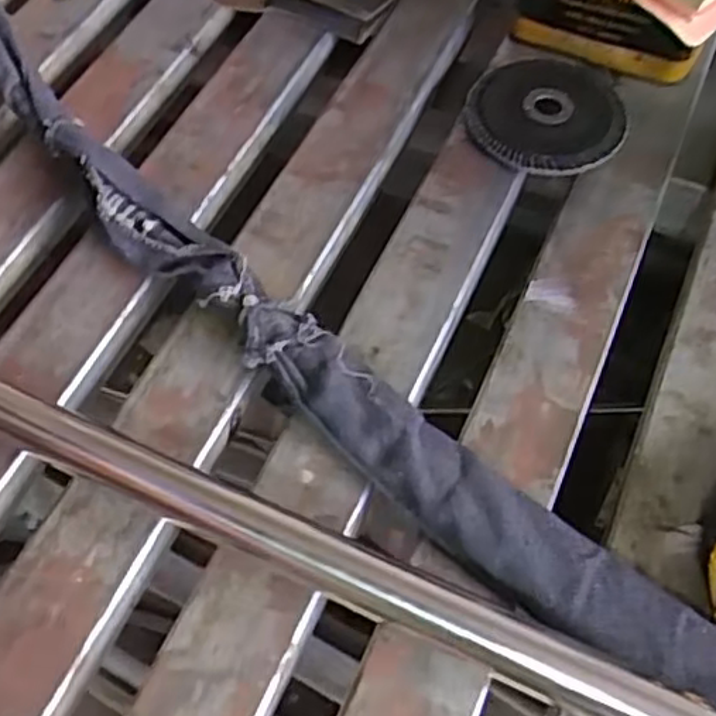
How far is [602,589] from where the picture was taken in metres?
0.341

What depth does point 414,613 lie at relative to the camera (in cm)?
32.4

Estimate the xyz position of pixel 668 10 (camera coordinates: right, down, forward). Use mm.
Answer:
(142, -158, 387)

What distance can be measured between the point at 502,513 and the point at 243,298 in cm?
15.6

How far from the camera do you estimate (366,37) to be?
0.523 m

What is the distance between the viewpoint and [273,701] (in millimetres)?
341

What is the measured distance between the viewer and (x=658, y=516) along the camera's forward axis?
371mm

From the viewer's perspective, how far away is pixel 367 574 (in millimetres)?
331

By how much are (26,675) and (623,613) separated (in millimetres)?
237

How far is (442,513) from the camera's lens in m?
0.359

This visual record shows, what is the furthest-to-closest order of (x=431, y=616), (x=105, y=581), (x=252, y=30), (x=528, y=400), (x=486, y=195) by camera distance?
(x=252, y=30)
(x=486, y=195)
(x=528, y=400)
(x=105, y=581)
(x=431, y=616)

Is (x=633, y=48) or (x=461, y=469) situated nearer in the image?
(x=461, y=469)

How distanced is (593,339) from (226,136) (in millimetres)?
238

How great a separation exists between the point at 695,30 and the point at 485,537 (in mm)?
252

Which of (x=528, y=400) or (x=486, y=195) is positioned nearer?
(x=528, y=400)

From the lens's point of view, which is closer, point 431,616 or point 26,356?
point 431,616

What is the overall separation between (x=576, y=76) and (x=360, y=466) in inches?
10.57

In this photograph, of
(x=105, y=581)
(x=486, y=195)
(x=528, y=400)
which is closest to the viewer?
(x=105, y=581)

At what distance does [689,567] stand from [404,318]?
0.170 meters

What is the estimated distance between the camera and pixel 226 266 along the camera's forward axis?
1.350 ft

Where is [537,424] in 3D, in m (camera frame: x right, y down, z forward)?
(0.083, 0.031, 0.395)

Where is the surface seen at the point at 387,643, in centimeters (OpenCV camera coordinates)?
(1.2, 11.5, 34.8)

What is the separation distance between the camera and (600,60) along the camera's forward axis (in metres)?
0.492
